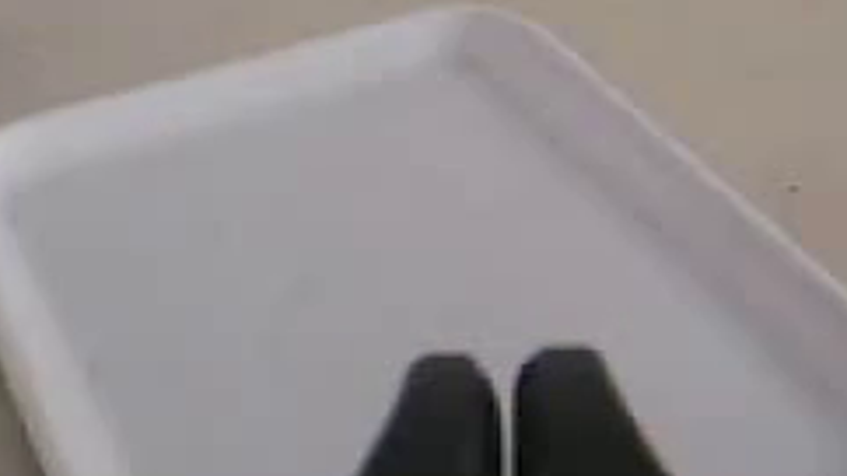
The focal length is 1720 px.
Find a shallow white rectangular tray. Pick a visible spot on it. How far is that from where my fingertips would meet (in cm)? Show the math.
Where the fingertips would meet: pixel (507, 463), depth ≈ 12.0 cm
Shallow white rectangular tray: pixel (68, 292), depth ≈ 46.9 cm
Ahead = object depth − fingertip depth = 46.9 − 12.0 = 34.9 cm
Right of the fingertips ≈ -12.1 cm
Down from the fingertips ≈ 4.6 cm
Distance = √(ahead² + right² + down²) = √(34.9² + (-12.1)² + 4.6²) = 37.2 cm
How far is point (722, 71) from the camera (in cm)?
57.6
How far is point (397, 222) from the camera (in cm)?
49.9
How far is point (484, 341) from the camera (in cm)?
45.1
